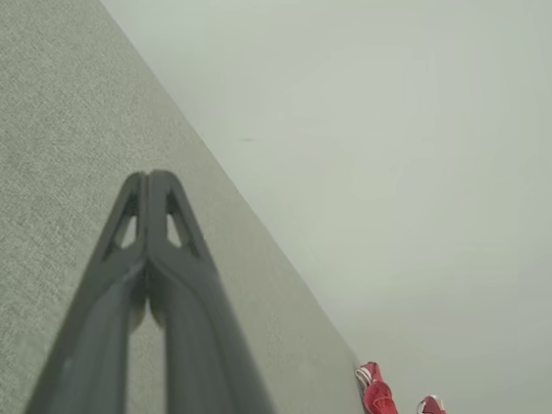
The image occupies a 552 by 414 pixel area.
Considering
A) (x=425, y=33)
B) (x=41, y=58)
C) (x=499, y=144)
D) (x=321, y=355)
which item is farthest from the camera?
(x=499, y=144)

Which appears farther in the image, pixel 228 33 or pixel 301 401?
pixel 228 33

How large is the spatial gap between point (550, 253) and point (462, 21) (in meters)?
0.448

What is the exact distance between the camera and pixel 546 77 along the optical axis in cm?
70.6

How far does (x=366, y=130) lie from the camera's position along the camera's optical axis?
71.4 centimetres

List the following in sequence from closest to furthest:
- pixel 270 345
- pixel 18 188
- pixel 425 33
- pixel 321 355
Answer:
pixel 18 188 < pixel 270 345 < pixel 321 355 < pixel 425 33

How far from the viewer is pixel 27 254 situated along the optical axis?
200 millimetres

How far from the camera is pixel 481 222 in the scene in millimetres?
843

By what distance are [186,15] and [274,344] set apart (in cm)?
40.0

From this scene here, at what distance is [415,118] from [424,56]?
8.8cm

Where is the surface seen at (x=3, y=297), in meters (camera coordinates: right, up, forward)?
(-0.112, -0.040, 0.181)

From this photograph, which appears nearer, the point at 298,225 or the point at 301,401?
the point at 301,401

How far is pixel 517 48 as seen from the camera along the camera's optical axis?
26.63 inches

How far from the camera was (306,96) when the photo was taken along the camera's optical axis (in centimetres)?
66.8

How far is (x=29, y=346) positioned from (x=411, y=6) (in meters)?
0.592

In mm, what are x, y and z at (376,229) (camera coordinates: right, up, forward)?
(153, -33, 825)

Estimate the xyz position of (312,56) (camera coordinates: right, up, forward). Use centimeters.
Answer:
(4.6, 19.5, 63.5)

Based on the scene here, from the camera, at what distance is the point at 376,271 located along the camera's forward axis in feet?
2.889

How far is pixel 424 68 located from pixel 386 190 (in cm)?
19.2

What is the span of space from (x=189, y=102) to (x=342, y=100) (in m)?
0.206

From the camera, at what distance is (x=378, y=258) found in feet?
2.837

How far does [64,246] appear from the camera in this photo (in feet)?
0.736

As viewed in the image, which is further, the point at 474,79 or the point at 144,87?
the point at 474,79
